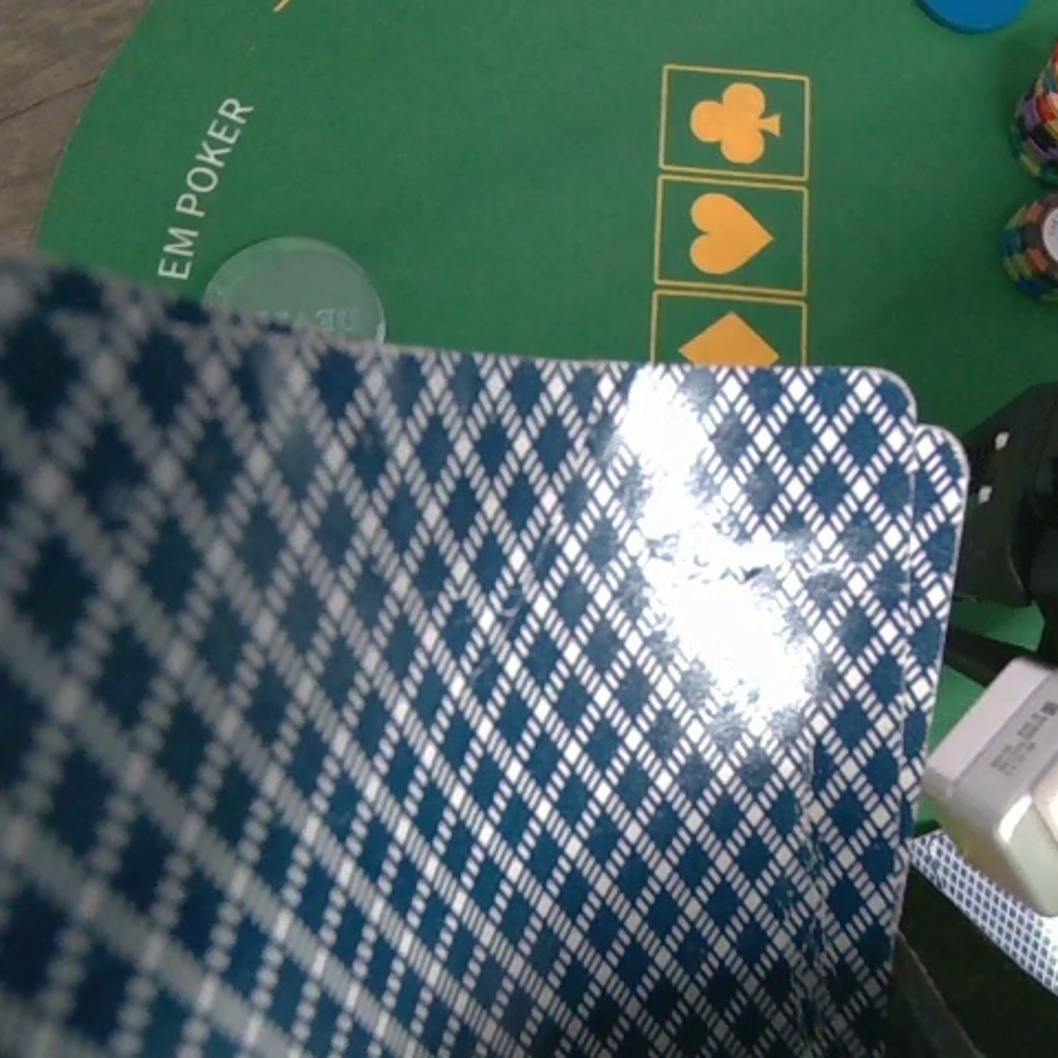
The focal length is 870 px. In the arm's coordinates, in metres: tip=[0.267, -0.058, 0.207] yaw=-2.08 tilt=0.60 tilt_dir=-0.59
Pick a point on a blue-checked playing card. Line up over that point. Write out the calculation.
Blue-checked playing card: pixel (395, 699)
Where the gripper would land: (642, 851)
Offset right in the image ≈ -0.016 m
Offset up in the image ≈ 0.017 m
Image right, in the arm's axes = (cos(yaw), sin(yaw)) = (cos(-2.08), sin(-2.08)) = (-0.487, -0.873)
Image up, in the arm's axes = (-sin(yaw), cos(yaw)) = (0.873, -0.487)
Move = offset right · image right + offset up · image up = -0.016 · (-0.487, -0.873) + 0.017 · (0.873, -0.487) = (0.023, 0.006) m
Target = tip + move = (0.267, -0.058) + (0.023, 0.006) = (0.290, -0.052) m
Length of the move = √(0.023² + 0.006²) = 0.024 m
Lined up to begin with (within 0.02 m)? 0.024 ≥ 0.02, so no
